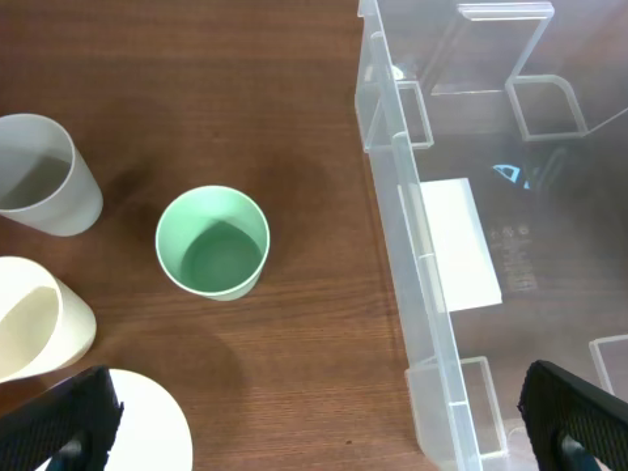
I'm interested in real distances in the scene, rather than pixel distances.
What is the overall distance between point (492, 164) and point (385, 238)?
5.69 inches

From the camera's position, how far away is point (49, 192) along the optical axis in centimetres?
37.2

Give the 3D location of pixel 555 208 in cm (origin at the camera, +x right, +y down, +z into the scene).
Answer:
(23.9, -2.7, 41.3)

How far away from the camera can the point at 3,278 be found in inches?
11.40

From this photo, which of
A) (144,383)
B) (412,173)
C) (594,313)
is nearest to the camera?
(412,173)

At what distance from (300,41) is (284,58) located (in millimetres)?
29

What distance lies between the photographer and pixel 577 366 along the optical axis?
364mm

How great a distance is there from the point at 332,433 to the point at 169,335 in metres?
0.153

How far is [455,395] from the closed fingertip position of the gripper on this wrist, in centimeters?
15.3

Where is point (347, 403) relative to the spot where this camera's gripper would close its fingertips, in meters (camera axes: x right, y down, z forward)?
(0.026, 0.102, 0.247)

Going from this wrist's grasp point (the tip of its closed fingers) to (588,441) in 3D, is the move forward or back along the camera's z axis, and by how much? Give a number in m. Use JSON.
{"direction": "back", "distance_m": 0.023}

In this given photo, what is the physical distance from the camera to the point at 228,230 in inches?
14.18

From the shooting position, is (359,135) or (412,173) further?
(359,135)

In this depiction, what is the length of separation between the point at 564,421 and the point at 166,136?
0.402 meters

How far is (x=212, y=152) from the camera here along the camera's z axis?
16.03 inches

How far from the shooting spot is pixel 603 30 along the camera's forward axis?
40.0 cm

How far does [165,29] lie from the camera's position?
451 mm

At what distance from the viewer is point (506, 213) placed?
0.407m

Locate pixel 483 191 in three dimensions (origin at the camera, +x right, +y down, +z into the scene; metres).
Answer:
(0.167, -0.043, 0.413)

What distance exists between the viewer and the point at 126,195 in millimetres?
387

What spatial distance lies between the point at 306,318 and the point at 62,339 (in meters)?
0.179

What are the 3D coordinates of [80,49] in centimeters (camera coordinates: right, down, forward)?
(-23.8, -19.0, 43.6)

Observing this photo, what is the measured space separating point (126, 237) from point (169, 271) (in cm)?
11.3

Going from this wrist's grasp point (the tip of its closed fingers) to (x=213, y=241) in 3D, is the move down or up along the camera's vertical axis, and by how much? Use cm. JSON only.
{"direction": "up", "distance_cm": 2.9}

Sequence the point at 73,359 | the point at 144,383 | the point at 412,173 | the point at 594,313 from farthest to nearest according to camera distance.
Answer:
the point at 594,313, the point at 73,359, the point at 144,383, the point at 412,173

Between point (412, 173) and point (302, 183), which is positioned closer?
point (412, 173)
